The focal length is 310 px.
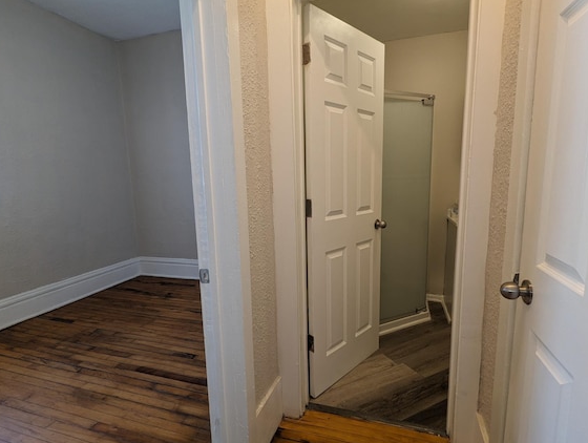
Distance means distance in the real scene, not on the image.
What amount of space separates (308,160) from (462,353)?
1.06 meters

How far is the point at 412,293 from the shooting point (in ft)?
8.41

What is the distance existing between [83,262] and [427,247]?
3.35 m

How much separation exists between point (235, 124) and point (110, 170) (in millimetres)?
2994

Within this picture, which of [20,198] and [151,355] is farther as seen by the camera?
[20,198]

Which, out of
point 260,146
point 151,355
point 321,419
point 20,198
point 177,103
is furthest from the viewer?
point 177,103

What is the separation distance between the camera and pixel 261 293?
1.33 metres

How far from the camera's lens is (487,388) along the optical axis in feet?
3.94

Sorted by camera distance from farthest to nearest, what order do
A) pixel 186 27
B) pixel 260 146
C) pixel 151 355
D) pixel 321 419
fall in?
pixel 151 355 > pixel 321 419 > pixel 260 146 > pixel 186 27

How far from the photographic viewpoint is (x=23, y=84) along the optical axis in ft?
8.69

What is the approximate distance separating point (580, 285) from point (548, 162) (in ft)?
0.98

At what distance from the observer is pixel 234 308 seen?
113 centimetres

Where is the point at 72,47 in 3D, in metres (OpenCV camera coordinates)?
(-2.14, -1.68, 3.03)

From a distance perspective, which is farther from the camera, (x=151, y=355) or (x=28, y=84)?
(x=28, y=84)

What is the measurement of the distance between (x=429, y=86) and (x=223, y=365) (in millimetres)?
2909

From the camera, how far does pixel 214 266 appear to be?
44.1 inches

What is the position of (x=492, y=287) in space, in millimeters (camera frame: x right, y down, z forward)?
(730, 242, 1157)

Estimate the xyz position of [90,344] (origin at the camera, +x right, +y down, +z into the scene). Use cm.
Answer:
(-150, 91, 229)

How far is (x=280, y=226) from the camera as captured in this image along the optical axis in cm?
143

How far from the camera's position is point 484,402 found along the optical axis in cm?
123

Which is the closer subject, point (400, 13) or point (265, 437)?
point (265, 437)

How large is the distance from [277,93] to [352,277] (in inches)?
43.0

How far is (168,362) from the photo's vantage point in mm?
2043
